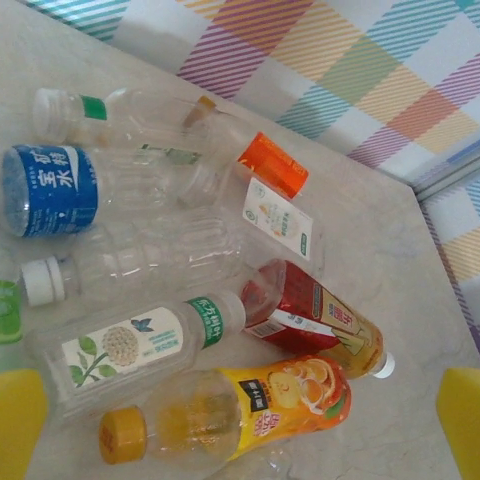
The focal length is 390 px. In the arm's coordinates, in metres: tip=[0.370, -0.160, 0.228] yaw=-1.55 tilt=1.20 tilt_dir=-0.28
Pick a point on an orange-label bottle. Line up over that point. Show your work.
Orange-label bottle: at (243, 404)
Spot straight below the gripper: (20, 472)
Gap right in the picture ≈ 0.113 m
Gap up in the picture ≈ 0.043 m
Picture right, in the arm's axes = (cos(yaw), sin(yaw)) = (cos(-1.55), sin(-1.55)) = (0.021, -1.000)
Picture up, in the arm's axes = (-sin(yaw), cos(yaw)) = (1.000, 0.021)
Move = gap right * picture right + gap up * picture up = 0.113 * (0.021, -1.000) + 0.043 * (1.000, 0.021) = (0.045, -0.112) m
New position = tip + move = (0.370, -0.160) + (0.045, -0.112) = (0.415, -0.272) m
Distance to move = sqrt(0.045^2 + (-0.112)^2) = 0.121 m
Already lined up (within 0.02 m)? 0.121 >= 0.02, so no
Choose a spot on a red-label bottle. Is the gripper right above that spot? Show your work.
Red-label bottle: at (313, 320)
Spot straight below the gripper: (20, 472)
Gap right in the picture ≈ 0.187 m
Gap up in the picture ≈ 0.122 m
Picture right, in the arm's axes = (cos(yaw), sin(yaw)) = (cos(-1.55), sin(-1.55)) = (0.021, -1.000)
Picture up, in the arm's axes = (-sin(yaw), cos(yaw)) = (1.000, 0.021)
Move = gap right * picture right + gap up * picture up = 0.187 * (0.021, -1.000) + 0.122 * (1.000, 0.021) = (0.126, -0.184) m
New position = tip + move = (0.370, -0.160) + (0.126, -0.184) = (0.496, -0.344) m
Distance to move = sqrt(0.126^2 + (-0.184)^2) = 0.223 m
Lined up (within 0.02 m)? 0.223 >= 0.02, so no
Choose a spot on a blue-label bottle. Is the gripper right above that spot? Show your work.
Blue-label bottle: at (48, 190)
Spot straight below the gripper: (20, 472)
Gap right in the picture ≈ -0.044 m (measured in the arm's xy plane; from this camera angle, the point appears right of the landing spot)
Gap up in the picture ≈ 0.149 m
Picture right, in the arm's axes = (cos(yaw), sin(yaw)) = (cos(-1.55), sin(-1.55)) = (0.021, -1.000)
Picture up, in the arm's axes = (-sin(yaw), cos(yaw)) = (1.000, 0.021)
Move = gap right * picture right + gap up * picture up = -0.044 * (0.021, -1.000) + 0.149 * (1.000, 0.021) = (0.148, 0.047) m
New position = tip + move = (0.370, -0.160) + (0.148, 0.047) = (0.518, -0.113) m
Distance to move = sqrt(0.148^2 + 0.047^2) = 0.155 m
Lined up (within 0.02 m)? 0.155 >= 0.02, so no
